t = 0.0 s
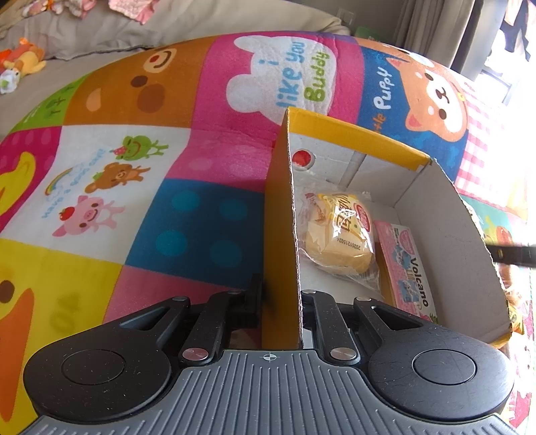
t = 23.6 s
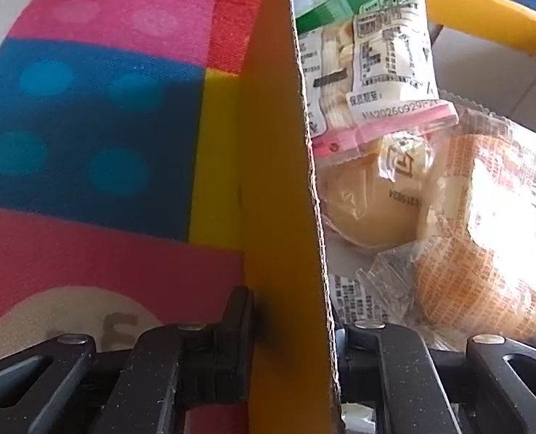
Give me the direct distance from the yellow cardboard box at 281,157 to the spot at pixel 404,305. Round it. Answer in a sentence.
As the crow flies, the yellow cardboard box at 281,157 to the spot at pixel 404,305 is 2 inches.
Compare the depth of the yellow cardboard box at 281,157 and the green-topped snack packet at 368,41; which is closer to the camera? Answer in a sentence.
For the yellow cardboard box at 281,157 versus the green-topped snack packet at 368,41, closer to the camera is the yellow cardboard box.
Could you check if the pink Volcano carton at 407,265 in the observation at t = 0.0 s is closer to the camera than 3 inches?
No.
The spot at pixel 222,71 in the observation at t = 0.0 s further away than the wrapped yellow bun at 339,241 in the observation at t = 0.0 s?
Yes.
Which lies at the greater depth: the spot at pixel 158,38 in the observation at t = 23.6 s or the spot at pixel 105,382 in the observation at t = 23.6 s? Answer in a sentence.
As for the spot at pixel 158,38 in the observation at t = 23.6 s and the spot at pixel 105,382 in the observation at t = 23.6 s, the farther away is the spot at pixel 158,38 in the observation at t = 23.6 s.
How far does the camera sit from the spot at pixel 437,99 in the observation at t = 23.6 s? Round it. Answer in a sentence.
The spot at pixel 437,99 in the observation at t = 23.6 s appears at a camera distance of 7 inches.
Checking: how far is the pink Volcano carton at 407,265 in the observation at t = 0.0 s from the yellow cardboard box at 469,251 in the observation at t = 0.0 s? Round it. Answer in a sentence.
The estimated distance from the yellow cardboard box at 469,251 in the observation at t = 0.0 s to the pink Volcano carton at 407,265 in the observation at t = 0.0 s is 2 inches.
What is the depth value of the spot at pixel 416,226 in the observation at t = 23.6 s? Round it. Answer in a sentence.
The spot at pixel 416,226 in the observation at t = 23.6 s has a depth from the camera of 6 inches.
